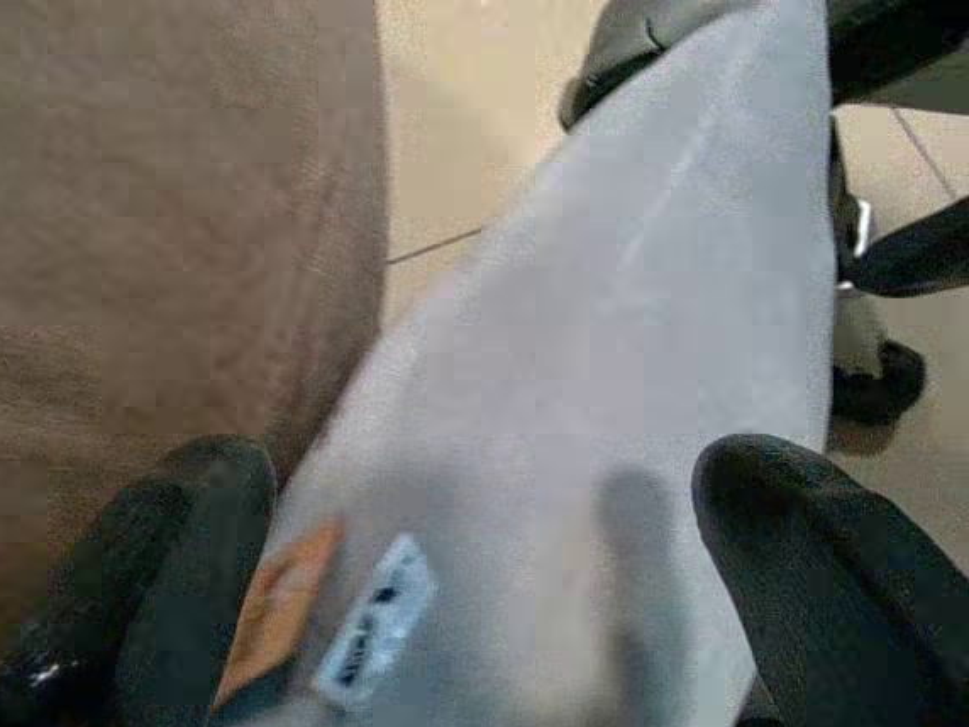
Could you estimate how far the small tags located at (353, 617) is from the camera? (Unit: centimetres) 11.0cm
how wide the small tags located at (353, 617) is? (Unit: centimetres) 1.1cm
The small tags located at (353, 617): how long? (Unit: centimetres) 2.8cm
